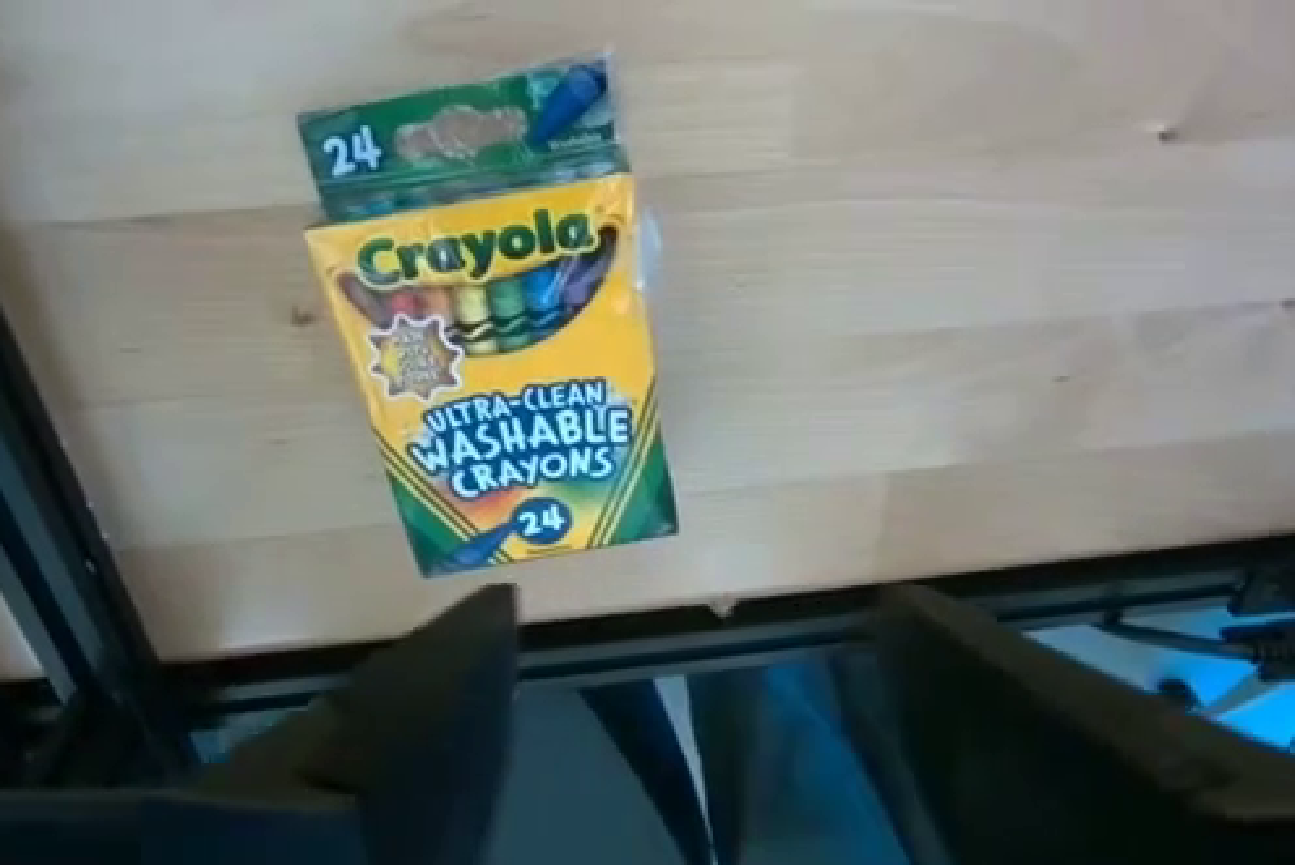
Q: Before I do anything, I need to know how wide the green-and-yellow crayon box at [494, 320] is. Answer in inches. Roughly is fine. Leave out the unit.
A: 3
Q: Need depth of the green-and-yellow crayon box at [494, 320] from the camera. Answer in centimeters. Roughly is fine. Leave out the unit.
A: 19
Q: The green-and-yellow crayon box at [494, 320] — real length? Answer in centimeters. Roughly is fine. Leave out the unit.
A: 12
